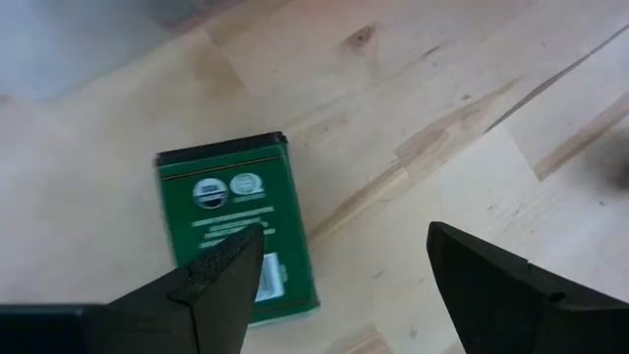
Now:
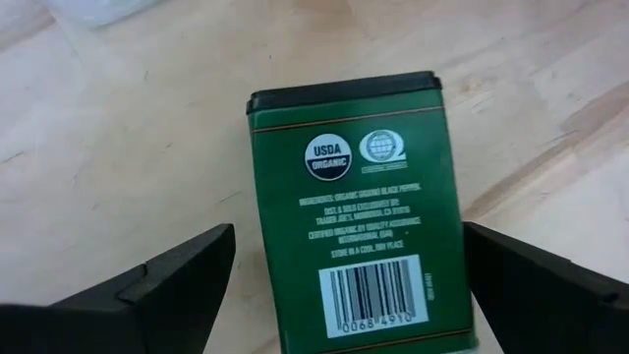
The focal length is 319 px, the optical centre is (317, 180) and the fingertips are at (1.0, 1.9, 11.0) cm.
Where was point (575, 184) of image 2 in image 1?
[409, 192]
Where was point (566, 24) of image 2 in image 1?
[396, 79]
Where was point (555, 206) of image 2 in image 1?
[396, 209]
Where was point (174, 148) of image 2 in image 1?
[107, 190]
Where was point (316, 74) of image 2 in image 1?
[216, 127]
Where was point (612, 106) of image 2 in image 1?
[431, 136]
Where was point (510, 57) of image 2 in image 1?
[358, 104]
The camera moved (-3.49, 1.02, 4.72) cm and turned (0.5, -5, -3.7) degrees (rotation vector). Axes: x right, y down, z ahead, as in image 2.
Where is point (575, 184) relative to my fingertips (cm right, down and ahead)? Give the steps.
Same point in image 1: (409, 192)
Lens distortion: small
Without the rotation = (409, 192) rotated by (-0.5, 5, 3.7) degrees = (439, 202)
Parallax in x = 439 - 575 = -136 px
Pixels from centre = 439 - 317 = 122 px
Depth = (focal length * move right - pixels from centre * move ahead) / parallax = (319 * (-3.49) - 122 * 4.72) / (-136) = (-1113.31 - 575.84) / (-136) = -1689.15 / (-136) = 12.4 cm
Right of the camera ≈ 10.2 cm
Down from the camera ≈ 0.2 cm
Offset = (right, down, depth) - fingertips = (10.2, 0.2, 12.4) - (1.0, 1.9, 11.0) = (9.2, -1.7, 1.4) cm
If I closed now, would that point be between the fingertips? no
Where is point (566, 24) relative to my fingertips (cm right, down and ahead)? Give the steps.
Same point in image 1: (396, 79)
Lens distortion: small
Without the rotation = (396, 79) rotated by (-0.5, 5, 3.7) degrees = (433, 86)
Parallax in x = 433 - 566 = -133 px
Pixels from centre = 433 - 317 = 116 px
Depth = (focal length * move right - pixels from centre * move ahead) / parallax = (319 * (-3.49) - 116 * 4.72) / (-133) = (-1113.31 - 547.52) / (-133) = -1660.83 / (-133) = 12.5 cm
Right of the camera ≈ 9.9 cm
Down from the camera ≈ -6.2 cm
Offset = (right, down, depth) - fingertips = (9.9, -6.2, 12.5) - (1.0, 1.9, 11.0) = (8.9, -8.1, 1.5) cm
If I closed now, would that point be between the fingertips? no
